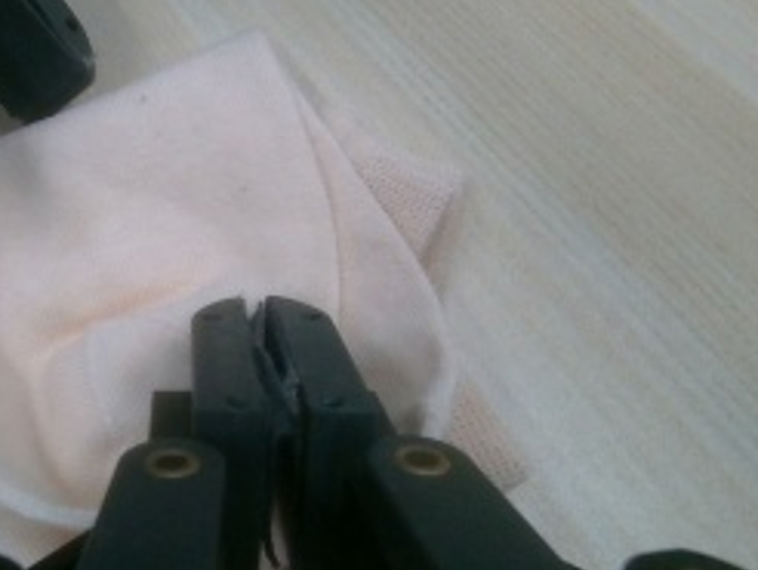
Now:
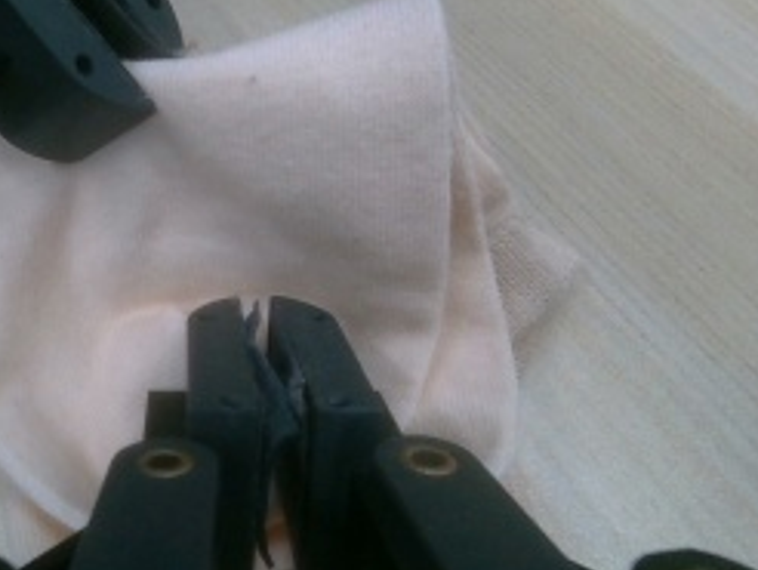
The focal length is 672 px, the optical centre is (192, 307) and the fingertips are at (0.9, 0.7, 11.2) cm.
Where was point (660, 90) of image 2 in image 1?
[589, 15]
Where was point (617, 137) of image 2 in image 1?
[546, 59]
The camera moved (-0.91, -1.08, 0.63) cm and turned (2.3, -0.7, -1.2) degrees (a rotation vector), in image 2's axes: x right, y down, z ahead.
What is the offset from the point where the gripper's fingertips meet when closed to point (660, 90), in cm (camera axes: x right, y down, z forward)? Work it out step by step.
Match in image 1: (589, 15)
Lens distortion: small
With the camera's turn undone = (589, 15) rotated by (-2.3, 0.7, 1.2) degrees = (599, 53)
Parallax in x = 599 − 660 = -61 px
Pixels from centre = 599 − 192 = 407 px
Depth = (focal length × move right − pixels from centre × move ahead) ÷ parallax = (672 × (-0.91) − 407 × 0.63) ÷ (-61) = (-611.52 − 256.41) ÷ (-61) = -867.93 ÷ (-61) = 14.2 cm
Right of the camera = (x − centre x) × depth ÷ focal length = (660 − 192) × 14.2 ÷ 672 = 9.9 cm
Down from the camera = (y − centre y) × depth ÷ focal length = (90 − 307) × 14.2 ÷ 672 = -4.6 cm
From the fingertips = (right, down, depth) − fingertips = (9.9, -4.6, 14.2) − (0.9, 0.7, 11.2) = (9.0, -5.3, 3.0) cm
Between the fingers? no
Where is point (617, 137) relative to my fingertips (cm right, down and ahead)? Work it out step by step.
Match in image 1: (546, 59)
Lens distortion: small
With the camera's turn undone = (546, 59) rotated by (-2.3, 0.7, 1.2) degrees = (556, 95)
Parallax in x = 556 − 617 = -61 px
Pixels from centre = 556 − 192 = 364 px
Depth = (focal length × move right − pixels from centre × move ahead) ÷ parallax = (672 × (-0.91) − 364 × 0.63) ÷ (-61) = (-611.52 − 229.32) ÷ (-61) = -840.84 ÷ (-61) = 13.8 cm
Right of the camera = (x − centre x) × depth ÷ focal length = (617 − 192) × 13.8 ÷ 672 = 8.7 cm
Down from the camera = (y − centre y) × depth ÷ focal length = (137 − 307) × 13.8 ÷ 672 = -3.5 cm
From the fingertips = (right, down, depth) − fingertips = (8.7, -3.5, 13.8) − (0.9, 0.7, 11.2) = (7.8, -4.2, 2.6) cm
Between the fingers? no
